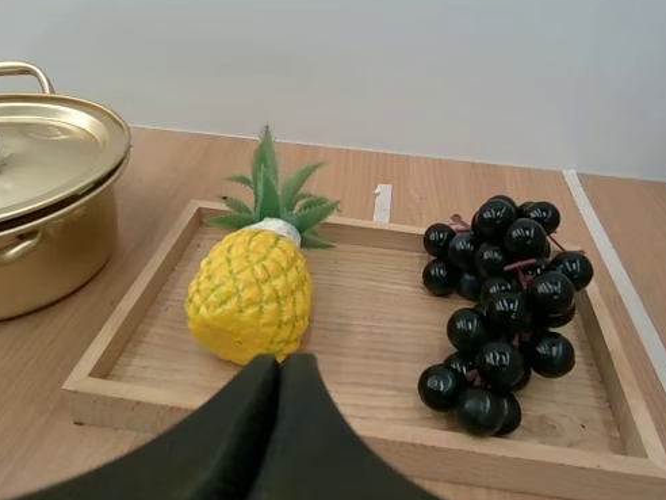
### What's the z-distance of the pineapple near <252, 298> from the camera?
roughly 232 millimeters

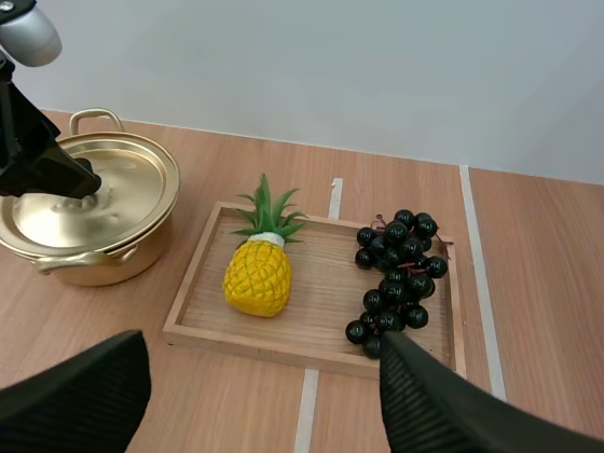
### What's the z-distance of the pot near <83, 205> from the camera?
roughly 382 millimeters

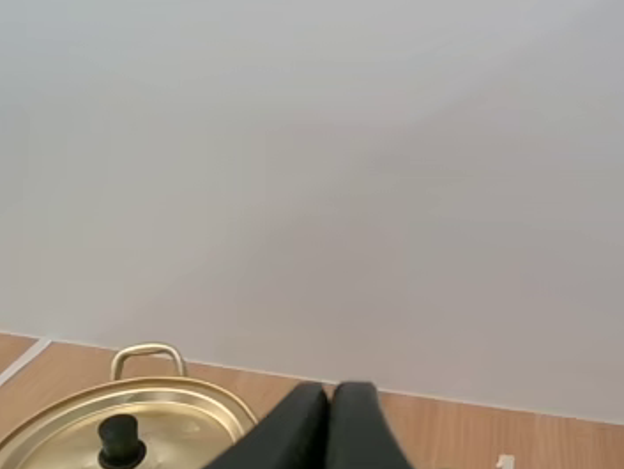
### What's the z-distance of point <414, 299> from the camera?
roughly 562 millimeters

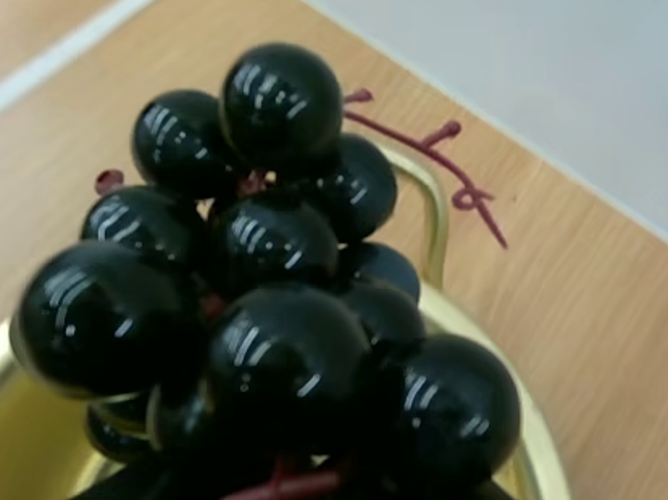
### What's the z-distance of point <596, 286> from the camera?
roughly 255 millimeters

